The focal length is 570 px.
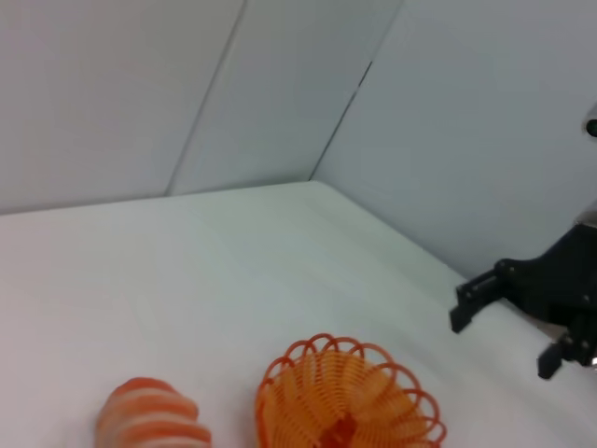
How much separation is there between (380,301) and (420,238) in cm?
28.6

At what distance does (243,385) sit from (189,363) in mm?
44

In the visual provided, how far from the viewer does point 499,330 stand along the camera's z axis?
30.13 inches

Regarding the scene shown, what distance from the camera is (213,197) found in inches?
28.07

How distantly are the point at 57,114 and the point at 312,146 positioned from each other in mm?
508

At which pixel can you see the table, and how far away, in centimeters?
(270,261), 63.2 centimeters

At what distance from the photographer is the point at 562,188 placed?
2.670ft

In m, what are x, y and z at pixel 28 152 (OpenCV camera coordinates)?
(-0.212, -0.059, 0.461)

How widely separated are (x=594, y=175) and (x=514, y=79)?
174 mm

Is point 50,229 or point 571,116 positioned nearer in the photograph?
point 50,229

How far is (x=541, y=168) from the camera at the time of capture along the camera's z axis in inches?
32.36

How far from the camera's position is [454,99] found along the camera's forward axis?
2.836 feet

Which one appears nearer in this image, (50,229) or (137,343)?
(137,343)

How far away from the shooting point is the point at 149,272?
505 mm

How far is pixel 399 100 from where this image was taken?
906 millimetres

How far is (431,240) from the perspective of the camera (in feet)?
3.015

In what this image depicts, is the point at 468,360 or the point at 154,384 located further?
the point at 468,360

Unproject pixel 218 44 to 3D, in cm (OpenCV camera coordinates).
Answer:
(-7.4, -18.3, 57.5)
